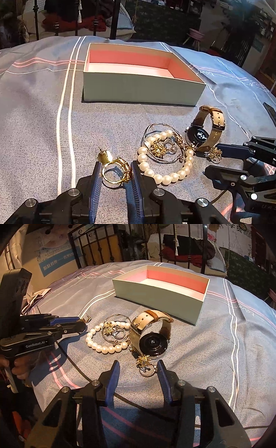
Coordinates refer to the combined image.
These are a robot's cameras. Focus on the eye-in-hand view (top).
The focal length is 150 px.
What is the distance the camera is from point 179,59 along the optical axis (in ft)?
0.999

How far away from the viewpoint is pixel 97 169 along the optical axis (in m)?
0.100

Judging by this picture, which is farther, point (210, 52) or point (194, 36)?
point (194, 36)

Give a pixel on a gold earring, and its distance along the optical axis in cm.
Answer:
[116, 170], 12.7 cm

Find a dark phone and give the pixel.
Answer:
(275, 120)

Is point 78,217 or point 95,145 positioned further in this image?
point 95,145

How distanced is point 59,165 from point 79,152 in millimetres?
25

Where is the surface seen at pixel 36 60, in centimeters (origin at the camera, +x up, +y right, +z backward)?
(12.3, -21.7, -25.1)

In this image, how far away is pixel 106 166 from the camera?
126 millimetres

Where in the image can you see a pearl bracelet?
(161, 158)

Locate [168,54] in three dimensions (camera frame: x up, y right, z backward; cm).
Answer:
(14.0, 7.7, -33.2)

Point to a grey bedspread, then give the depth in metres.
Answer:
(10,122), 0.133 metres

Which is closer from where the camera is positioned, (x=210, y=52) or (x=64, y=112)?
(x=64, y=112)

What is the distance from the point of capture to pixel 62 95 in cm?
19.4

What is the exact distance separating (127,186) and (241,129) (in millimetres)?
243

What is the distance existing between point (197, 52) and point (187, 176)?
607 mm

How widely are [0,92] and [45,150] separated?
16.7cm

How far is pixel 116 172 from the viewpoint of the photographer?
12.5 centimetres

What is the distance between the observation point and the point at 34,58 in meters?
0.253

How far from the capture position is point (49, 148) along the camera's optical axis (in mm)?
127

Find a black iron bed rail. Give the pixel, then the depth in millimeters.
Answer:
(78,9), 592 millimeters

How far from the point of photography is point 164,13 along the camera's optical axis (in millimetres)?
2187

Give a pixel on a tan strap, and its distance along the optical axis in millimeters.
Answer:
(215, 136), 151 millimeters
